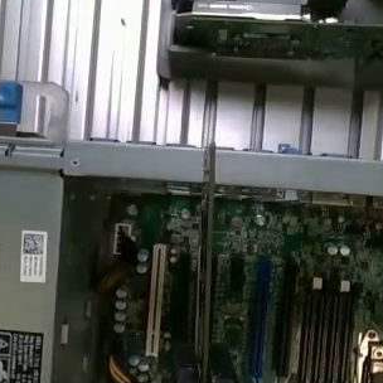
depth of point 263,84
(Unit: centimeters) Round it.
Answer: Its depth is about 41 cm.
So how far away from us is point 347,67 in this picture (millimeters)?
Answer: The depth is 408 mm.
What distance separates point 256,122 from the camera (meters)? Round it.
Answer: Point 256,122 sits about 0.41 m away.
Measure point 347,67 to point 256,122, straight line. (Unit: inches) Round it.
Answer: Estimated: 3 in.
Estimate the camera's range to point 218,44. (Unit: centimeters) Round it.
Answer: It's 37 cm away.
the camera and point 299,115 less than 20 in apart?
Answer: Yep.
